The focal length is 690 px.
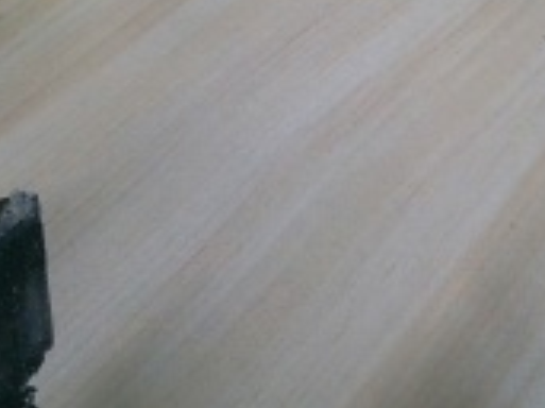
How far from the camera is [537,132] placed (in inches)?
5.80

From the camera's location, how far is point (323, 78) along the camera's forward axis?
0.490ft

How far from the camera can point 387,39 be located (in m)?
0.156

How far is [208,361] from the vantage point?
120 mm

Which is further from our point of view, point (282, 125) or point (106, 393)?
point (282, 125)

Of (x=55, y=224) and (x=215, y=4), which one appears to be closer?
(x=55, y=224)

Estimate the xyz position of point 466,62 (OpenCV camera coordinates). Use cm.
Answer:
(4.4, -3.2, 15.5)

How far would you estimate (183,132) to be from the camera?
0.461 ft

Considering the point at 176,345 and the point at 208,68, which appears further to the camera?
the point at 208,68

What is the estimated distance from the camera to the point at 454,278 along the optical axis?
0.131 m

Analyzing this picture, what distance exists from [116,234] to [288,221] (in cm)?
3.2

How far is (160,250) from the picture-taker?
129 mm

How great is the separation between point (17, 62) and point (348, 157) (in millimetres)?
72

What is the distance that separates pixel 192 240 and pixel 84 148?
29 mm

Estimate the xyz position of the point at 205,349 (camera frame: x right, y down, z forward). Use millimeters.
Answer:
(-12, 25, 121)

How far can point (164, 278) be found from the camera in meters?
0.126

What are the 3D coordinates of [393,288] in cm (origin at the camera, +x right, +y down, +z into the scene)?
(2.3, 1.6, 12.9)

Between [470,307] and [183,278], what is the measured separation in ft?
0.175

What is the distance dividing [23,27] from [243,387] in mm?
90

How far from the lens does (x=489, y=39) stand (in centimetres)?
15.8

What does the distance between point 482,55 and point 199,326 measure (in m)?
0.089
